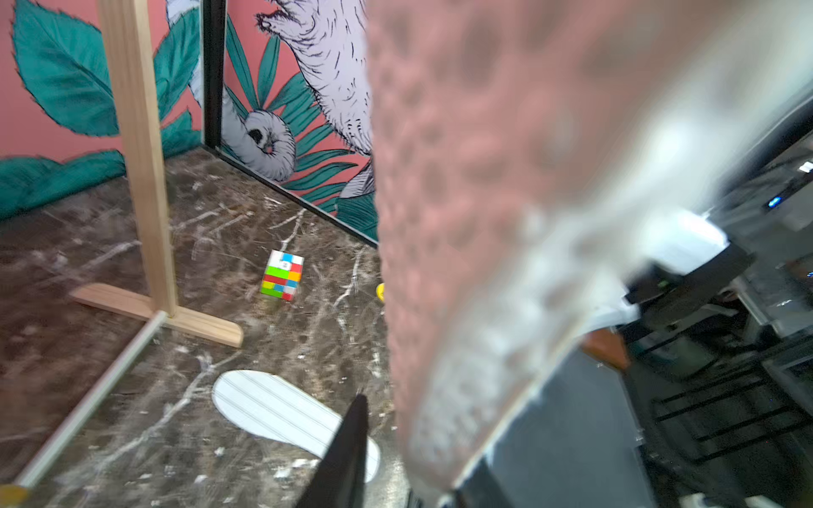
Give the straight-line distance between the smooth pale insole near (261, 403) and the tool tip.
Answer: Estimated at 405 millimeters.
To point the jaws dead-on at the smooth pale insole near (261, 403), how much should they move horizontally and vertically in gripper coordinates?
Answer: The gripper should go 198 millimeters left and 285 millimeters down.
